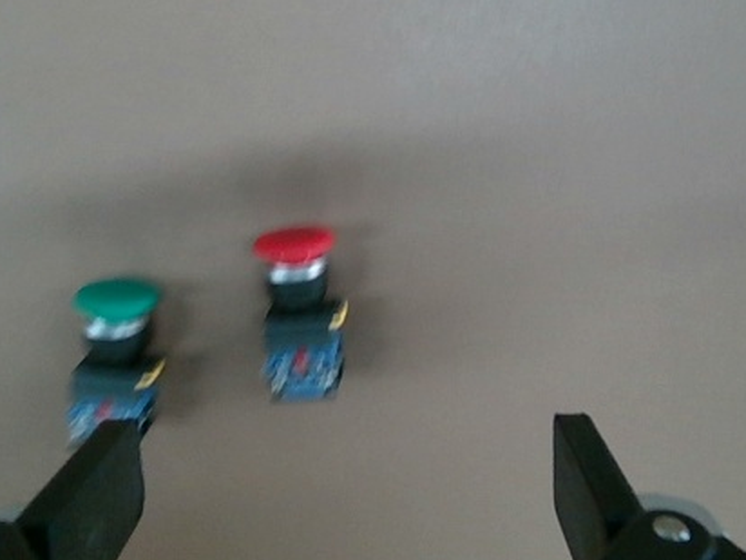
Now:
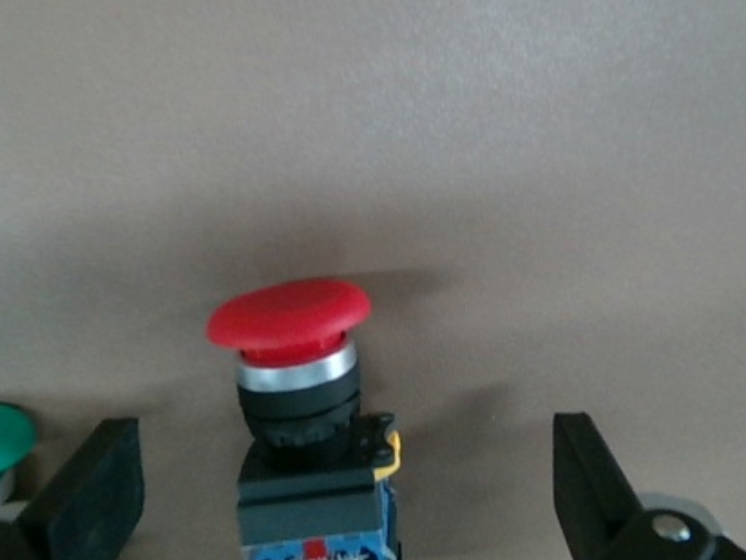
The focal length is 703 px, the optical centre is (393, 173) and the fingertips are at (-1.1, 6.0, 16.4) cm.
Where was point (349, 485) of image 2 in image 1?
[319, 327]
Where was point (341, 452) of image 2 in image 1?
[316, 309]
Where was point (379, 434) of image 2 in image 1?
[334, 307]
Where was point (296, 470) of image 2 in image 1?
[294, 314]
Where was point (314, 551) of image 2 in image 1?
[299, 358]
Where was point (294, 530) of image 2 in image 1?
[290, 347]
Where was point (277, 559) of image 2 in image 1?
[281, 361]
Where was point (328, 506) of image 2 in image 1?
[308, 336]
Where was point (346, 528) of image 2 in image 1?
[317, 347]
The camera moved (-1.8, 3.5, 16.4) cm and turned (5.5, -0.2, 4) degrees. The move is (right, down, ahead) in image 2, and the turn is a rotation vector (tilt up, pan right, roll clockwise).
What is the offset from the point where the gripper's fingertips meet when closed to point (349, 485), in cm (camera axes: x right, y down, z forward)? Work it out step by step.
Same point in image 1: (319, 327)
Lens distortion: small
Corrected for the turn = (319, 327) rotated by (-5.5, 0.2, -4) degrees = (333, 404)
Parallax in y = 404 - 485 = -81 px
Pixels from centre = 404 - 173 = 231 px
Depth = (focal length * move down - pixels from centre * move ahead) / parallax = (703 * 3.5 - 231 * 16.4) / (-81) = (2460.5 - 3788.4) / (-81) = -1327.9 / (-81) = 16.4 cm
Right of the camera = (x - centre x) * depth / focal length = (349 - 393) * 16.4 / 703 = -1.0 cm
Down from the camera = (y - centre y) * depth / focal length = (485 - 173) * 16.4 / 703 = 7.3 cm
Offset = (right, down, depth) - fingertips = (-1.0, 7.3, 16.4) - (-1.1, 6.0, 16.4) = (0.1, 1.3, 0.0) cm
Would the fingertips close on that exact spot? maybe
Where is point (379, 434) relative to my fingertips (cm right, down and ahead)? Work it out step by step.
Same point in image 1: (334, 307)
Lens distortion: small
Corrected for the turn = (334, 307) rotated by (-5.5, 0.2, -4) degrees = (347, 382)
Parallax in y = 382 - 434 = -52 px
Pixels from centre = 382 - 173 = 209 px
Depth = (focal length * move down - pixels from centre * move ahead) / parallax = (703 * 3.5 - 209 * 16.4) / (-52) = (2460.5 - 3427.6) / (-52) = -967.1 / (-52) = 18.6 cm
Right of the camera = (x - centre x) * depth / focal length = (379 - 393) * 18.6 / 703 = -0.4 cm
Down from the camera = (y - centre y) * depth / focal length = (434 - 173) * 18.6 / 703 = 6.9 cm
Offset = (right, down, depth) - fingertips = (-0.4, 6.9, 18.6) - (-1.1, 6.0, 16.4) = (0.7, 0.9, 2.2) cm
Would the fingertips close on that exact spot? no
